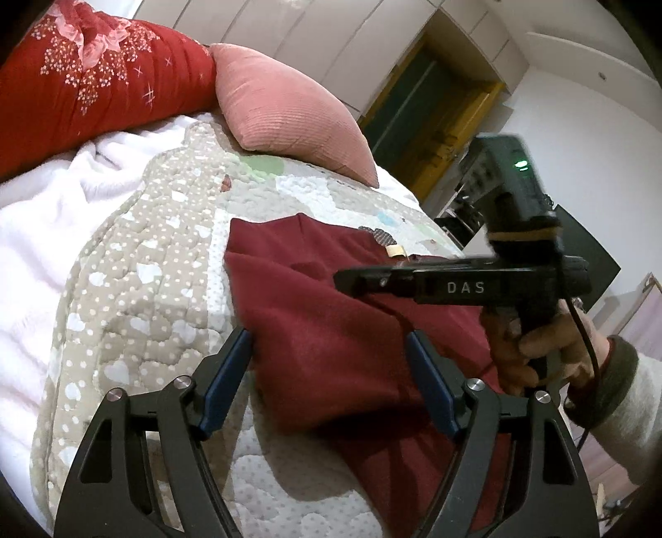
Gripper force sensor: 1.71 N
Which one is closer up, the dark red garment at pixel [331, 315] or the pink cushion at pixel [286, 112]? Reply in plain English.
I'd say the dark red garment.
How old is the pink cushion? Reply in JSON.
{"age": null, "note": "can't tell from a photo"}
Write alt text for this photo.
A hand holds a black gripper device over a dark red cloth on a bed with cushions.
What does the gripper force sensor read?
1.71 N
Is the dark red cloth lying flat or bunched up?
It is bunched up in loose folds.
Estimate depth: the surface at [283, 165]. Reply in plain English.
Estimated at 361 millimetres.
